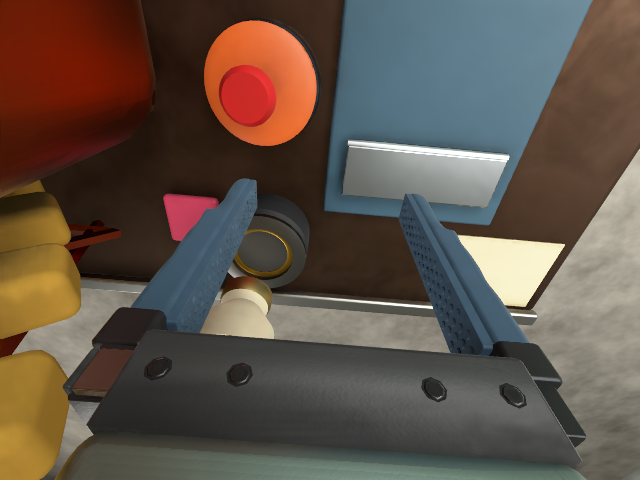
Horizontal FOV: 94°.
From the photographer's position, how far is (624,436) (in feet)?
7.537

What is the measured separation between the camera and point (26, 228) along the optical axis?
23.7 centimetres

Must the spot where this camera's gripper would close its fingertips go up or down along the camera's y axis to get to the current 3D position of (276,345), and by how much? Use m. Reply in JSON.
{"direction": "down", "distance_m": 0.044}

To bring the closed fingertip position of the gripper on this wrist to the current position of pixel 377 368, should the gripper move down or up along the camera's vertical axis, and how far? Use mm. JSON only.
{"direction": "down", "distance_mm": 48}

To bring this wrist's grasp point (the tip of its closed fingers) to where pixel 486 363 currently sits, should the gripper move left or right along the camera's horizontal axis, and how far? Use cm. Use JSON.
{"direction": "right", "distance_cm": 3.0}

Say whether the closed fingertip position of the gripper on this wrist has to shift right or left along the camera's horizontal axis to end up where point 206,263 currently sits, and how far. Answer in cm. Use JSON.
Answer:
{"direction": "left", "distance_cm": 4.3}

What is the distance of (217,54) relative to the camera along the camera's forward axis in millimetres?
260

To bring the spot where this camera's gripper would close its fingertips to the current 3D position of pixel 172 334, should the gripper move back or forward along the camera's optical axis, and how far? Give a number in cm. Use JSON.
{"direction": "back", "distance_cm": 10.5}

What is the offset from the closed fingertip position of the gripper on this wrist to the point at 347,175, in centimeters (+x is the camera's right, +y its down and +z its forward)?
(2.7, -5.3, 17.8)

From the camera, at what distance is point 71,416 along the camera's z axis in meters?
2.394

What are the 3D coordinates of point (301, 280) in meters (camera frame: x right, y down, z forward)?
(-0.029, 0.063, 0.458)

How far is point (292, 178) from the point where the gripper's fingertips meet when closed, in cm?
21.2

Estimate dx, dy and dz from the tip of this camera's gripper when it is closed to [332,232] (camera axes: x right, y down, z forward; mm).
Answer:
(12, 12, 243)

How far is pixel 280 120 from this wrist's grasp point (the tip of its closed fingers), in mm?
159

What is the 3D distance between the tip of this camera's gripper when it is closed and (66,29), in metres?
0.187

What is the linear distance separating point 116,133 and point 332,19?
8.65 inches

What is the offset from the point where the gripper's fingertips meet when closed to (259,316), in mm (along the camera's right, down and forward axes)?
(-56, 86, 82)

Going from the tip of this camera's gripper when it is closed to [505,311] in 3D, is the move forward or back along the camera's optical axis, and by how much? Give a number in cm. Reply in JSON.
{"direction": "back", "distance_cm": 7.6}

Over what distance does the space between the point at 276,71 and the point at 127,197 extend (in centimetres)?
26.5

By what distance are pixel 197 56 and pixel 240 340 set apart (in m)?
0.333
